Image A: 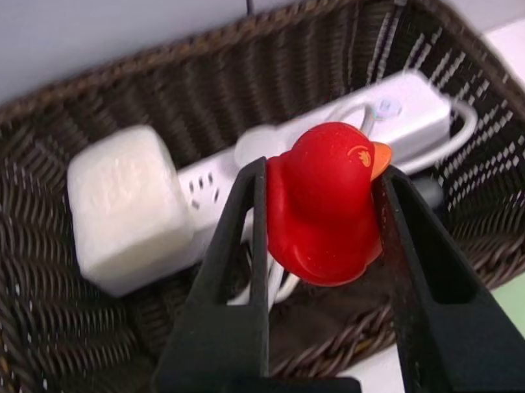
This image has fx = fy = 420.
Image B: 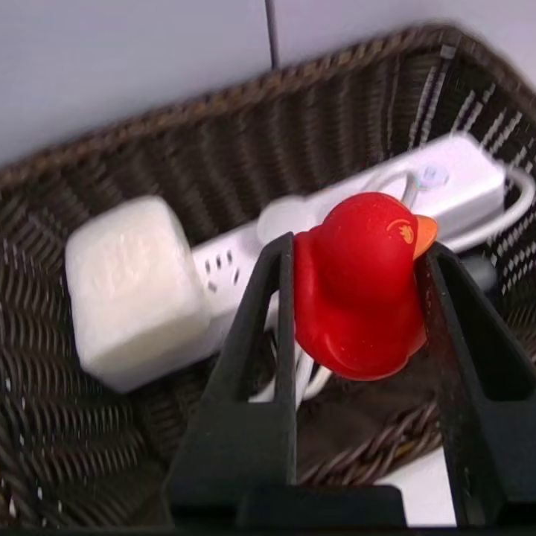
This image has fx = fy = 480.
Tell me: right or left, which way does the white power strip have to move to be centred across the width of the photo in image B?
left
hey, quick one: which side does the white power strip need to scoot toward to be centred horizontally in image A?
left
